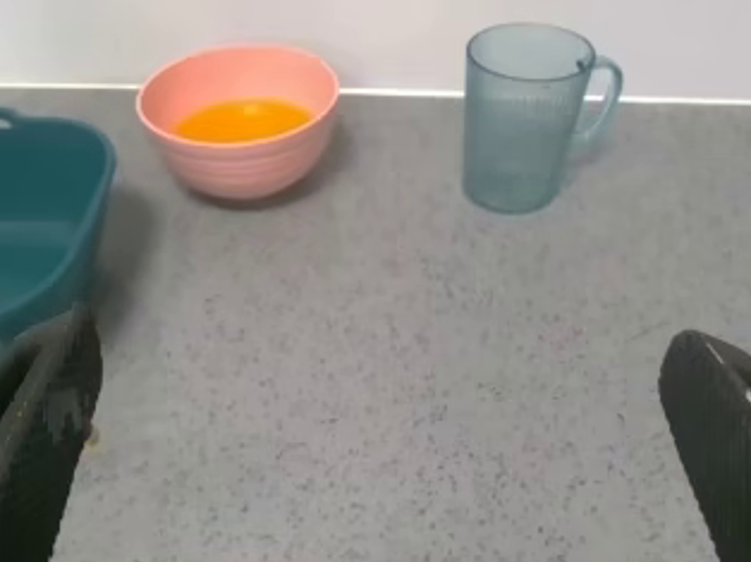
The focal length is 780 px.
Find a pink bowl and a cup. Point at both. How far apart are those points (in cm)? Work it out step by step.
Pink bowl: pixel (237, 170), depth ≈ 53.7 cm
Cup: pixel (536, 123), depth ≈ 51.2 cm
Gap in the image plane ≈ 20.1 cm
Depth gap = 53.7 − 51.2 = 2.5 cm
Total distance = √(gap in the image plane² + depth gap²) = √(20.1² + 2.5²) = 20.3 cm
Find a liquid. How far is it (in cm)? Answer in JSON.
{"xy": [242, 120], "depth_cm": 62.0}
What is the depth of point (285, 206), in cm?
59.1
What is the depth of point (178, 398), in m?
0.468
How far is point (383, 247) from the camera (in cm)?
55.4
